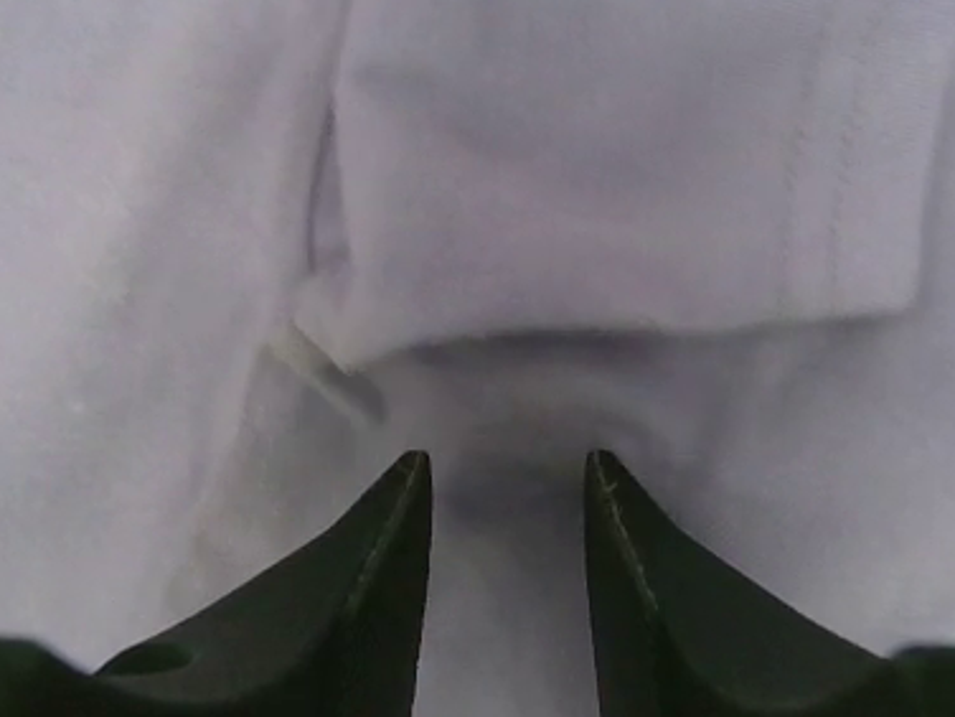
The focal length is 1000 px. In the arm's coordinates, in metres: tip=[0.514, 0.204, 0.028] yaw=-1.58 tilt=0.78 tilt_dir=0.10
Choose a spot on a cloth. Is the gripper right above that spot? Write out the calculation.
Cloth: at (808, 92)
Where the gripper would land: (511, 461)
Offset right in the image: about 0.043 m
Offset up in the image: about 0.055 m
Image right, in the arm's axes = (cos(yaw), sin(yaw)) = (cos(-1.58), sin(-1.58)) = (-0.009, -1.000)
Image up, in the arm's axes = (-sin(yaw), cos(yaw)) = (1.000, -0.009)
Move = offset right * image right + offset up * image up = 0.043 * (-0.009, -1.000) + 0.055 * (1.000, -0.009) = (0.055, -0.043) m
Target = tip + move = (0.514, 0.204) + (0.055, -0.043) = (0.569, 0.161) m
Distance to move = sqrt(0.055^2 + (-0.043)^2) = 0.070 m
Lined up (within 0.02 m)? 0.070 >= 0.02, so no
